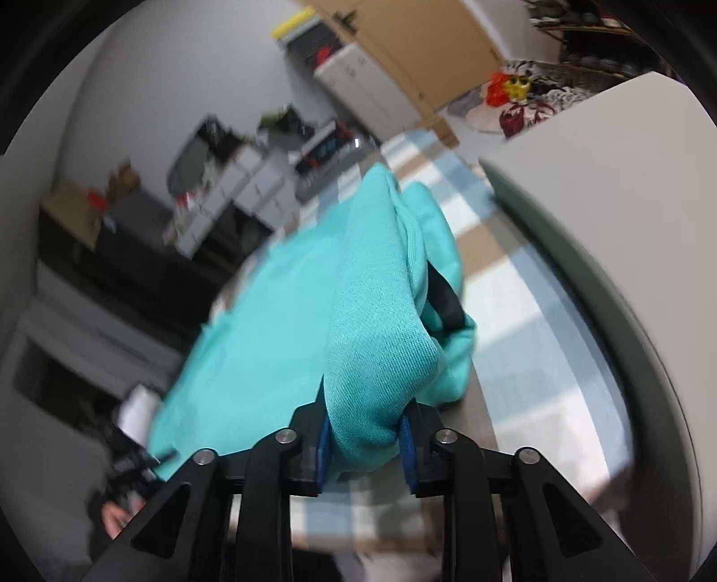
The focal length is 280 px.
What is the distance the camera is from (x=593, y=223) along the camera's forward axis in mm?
123

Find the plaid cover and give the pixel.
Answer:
(515,314)

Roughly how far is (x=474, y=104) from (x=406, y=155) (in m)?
1.400

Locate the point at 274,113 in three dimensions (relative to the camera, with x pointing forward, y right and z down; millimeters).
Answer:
(1266, -547, -1139)

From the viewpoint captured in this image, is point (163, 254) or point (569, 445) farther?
point (163, 254)

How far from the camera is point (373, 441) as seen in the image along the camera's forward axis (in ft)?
0.302

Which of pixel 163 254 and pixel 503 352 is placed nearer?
pixel 503 352

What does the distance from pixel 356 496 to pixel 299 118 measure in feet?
5.932

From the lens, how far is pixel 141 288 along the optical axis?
5.965 feet

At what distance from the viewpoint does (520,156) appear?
0.610 ft

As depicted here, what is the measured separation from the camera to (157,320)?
6.939 feet

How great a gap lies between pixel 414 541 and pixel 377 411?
12.8 centimetres

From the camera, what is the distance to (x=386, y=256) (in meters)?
0.122

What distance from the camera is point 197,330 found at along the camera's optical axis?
7.439ft

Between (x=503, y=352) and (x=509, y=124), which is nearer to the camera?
(x=503, y=352)

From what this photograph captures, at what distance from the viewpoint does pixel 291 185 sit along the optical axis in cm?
142.8

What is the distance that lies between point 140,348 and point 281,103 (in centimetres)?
276.6

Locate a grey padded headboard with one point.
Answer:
(605,202)

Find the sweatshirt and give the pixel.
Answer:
(278, 323)

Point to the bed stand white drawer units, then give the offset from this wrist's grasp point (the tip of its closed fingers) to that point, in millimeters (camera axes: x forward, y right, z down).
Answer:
(251, 187), offset (1256, -664, -721)

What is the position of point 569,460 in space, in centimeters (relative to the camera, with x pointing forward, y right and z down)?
(10.7, 11.4, 8.7)
